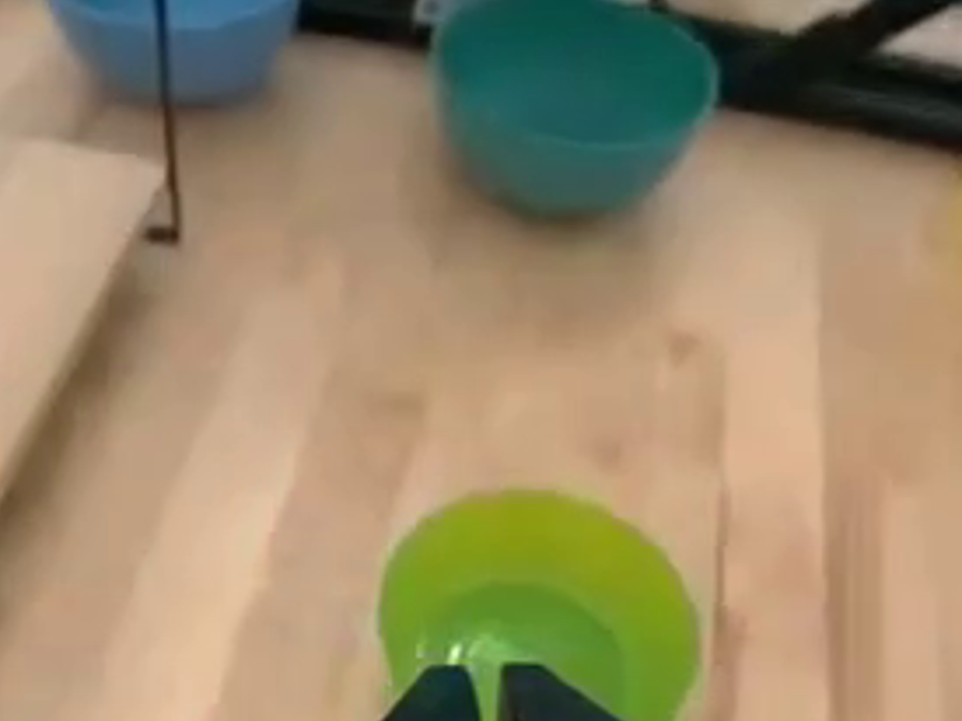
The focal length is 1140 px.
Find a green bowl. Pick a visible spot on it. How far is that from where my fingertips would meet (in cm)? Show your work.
Where the fingertips would meet: pixel (502, 714), depth ~ 11.0 cm
Green bowl: pixel (522, 579), depth ~ 47.5 cm
Ahead = object depth - fingertip depth = 47.5 - 11.0 = 36.5 cm
Right of the fingertips ~ 4.3 cm
Down from the fingertips ~ 0.8 cm
Total distance = sqrt(ahead**2 + right**2 + down**2) = sqrt(36.5**2 + 4.3**2 + 0.8**2) = 36.8 cm
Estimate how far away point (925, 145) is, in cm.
70.1
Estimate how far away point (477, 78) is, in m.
0.632
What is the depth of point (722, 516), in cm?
50.8
